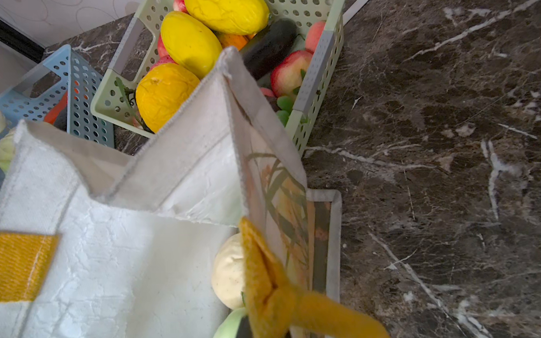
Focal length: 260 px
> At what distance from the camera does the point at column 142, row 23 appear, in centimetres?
38.4 cm
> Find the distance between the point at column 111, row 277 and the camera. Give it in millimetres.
199 mm
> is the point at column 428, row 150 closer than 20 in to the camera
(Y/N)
Y
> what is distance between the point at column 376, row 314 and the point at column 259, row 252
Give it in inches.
8.5 in
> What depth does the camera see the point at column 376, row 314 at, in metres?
0.242 m
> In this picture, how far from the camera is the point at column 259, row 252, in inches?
3.2 in
